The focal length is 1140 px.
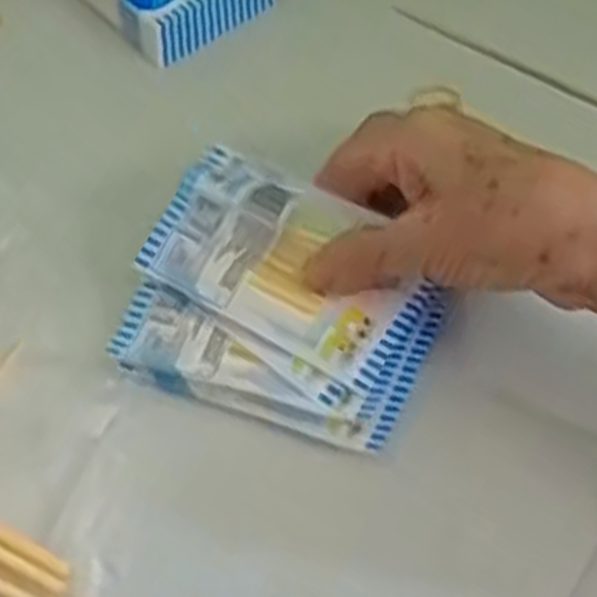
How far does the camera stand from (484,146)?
0.362 metres

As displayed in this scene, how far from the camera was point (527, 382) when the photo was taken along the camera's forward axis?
0.407 m

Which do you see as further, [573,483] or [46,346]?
[46,346]

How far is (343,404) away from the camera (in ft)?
1.296

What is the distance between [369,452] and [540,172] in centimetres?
11.2

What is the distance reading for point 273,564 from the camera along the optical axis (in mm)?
379

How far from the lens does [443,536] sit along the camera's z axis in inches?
14.80

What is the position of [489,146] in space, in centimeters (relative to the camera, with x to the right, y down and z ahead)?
(6.1, -4.9, 36.1)

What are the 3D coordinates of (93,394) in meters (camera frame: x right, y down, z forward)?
(-0.074, 0.035, 0.422)

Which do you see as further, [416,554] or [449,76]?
[449,76]

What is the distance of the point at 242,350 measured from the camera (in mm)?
413

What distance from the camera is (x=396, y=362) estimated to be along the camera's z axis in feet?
1.322

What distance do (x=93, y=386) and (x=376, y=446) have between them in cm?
10.7

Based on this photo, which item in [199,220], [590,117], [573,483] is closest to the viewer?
[573,483]

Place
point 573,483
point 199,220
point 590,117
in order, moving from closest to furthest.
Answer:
point 573,483 → point 199,220 → point 590,117

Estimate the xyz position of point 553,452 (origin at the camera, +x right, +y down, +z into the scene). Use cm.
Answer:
(8.7, 5.2, 39.2)

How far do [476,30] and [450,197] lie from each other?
0.186m

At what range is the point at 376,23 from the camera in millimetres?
535

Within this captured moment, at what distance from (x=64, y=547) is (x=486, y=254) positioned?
0.565 ft

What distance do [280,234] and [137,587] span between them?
133mm

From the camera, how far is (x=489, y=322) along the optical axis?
413 millimetres

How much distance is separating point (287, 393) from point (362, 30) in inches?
8.27
